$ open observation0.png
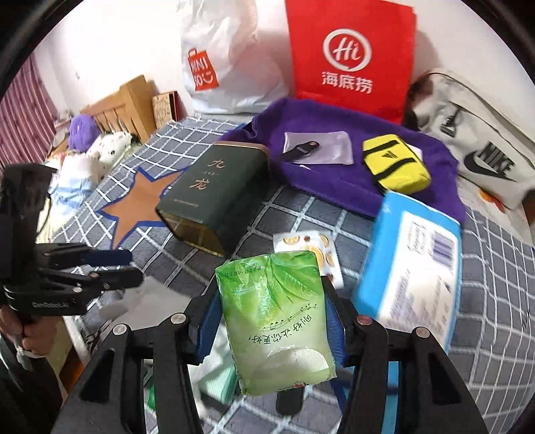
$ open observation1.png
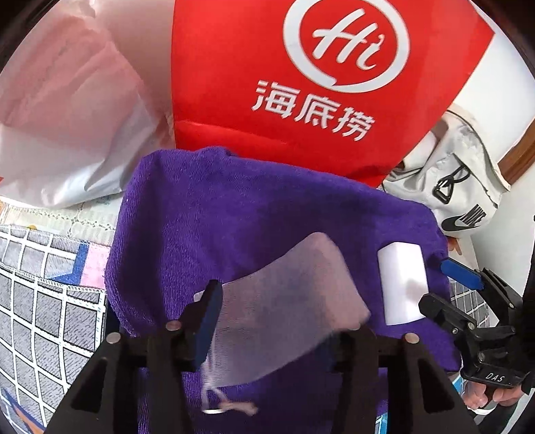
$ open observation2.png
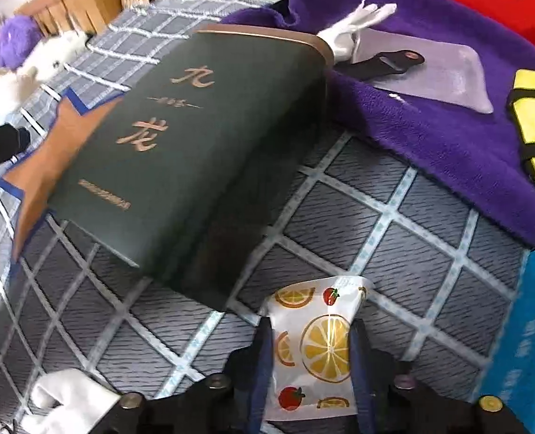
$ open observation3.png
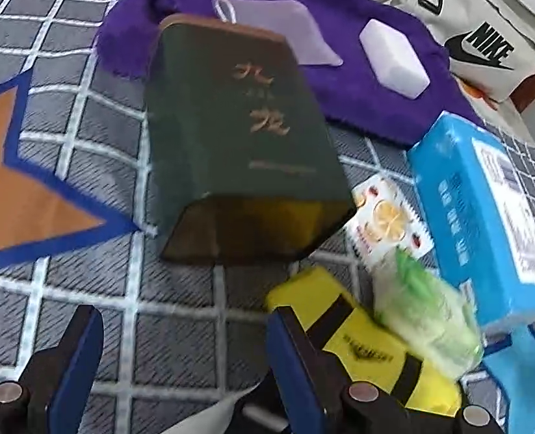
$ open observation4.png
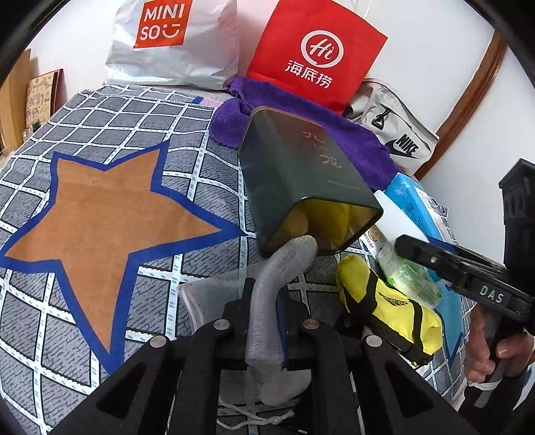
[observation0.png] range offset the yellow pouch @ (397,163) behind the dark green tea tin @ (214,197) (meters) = 0.03
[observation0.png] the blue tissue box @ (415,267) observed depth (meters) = 0.12
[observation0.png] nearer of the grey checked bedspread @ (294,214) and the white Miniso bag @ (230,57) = grey checked bedspread
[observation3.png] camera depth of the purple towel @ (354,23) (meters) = 0.41
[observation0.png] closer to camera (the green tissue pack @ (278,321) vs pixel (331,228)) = green tissue pack @ (278,321)
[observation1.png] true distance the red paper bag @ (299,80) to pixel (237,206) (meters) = 0.11
